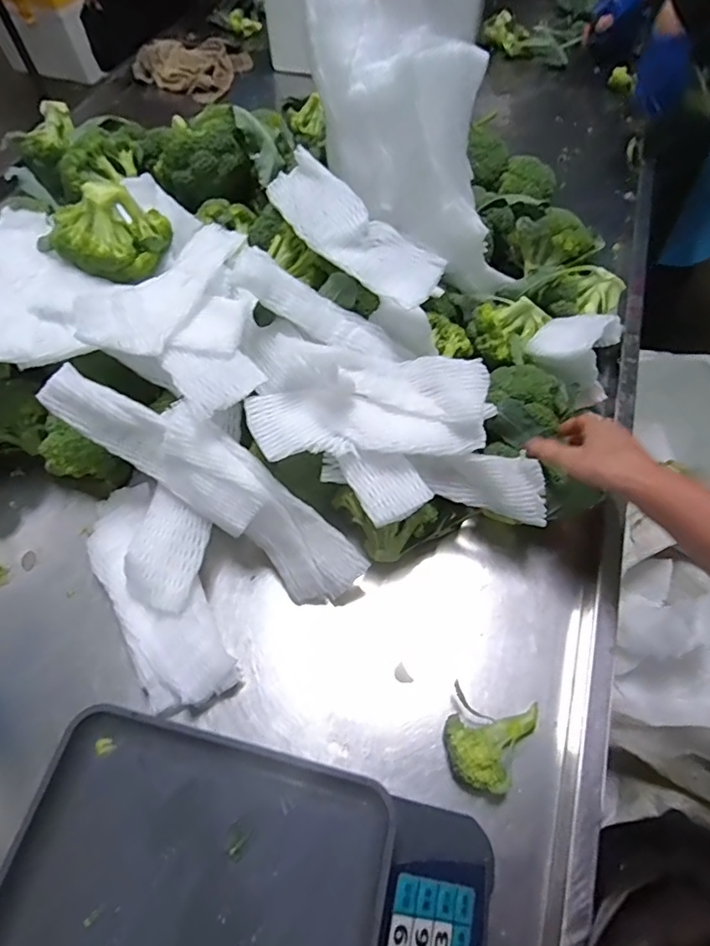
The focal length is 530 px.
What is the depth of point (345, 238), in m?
0.508
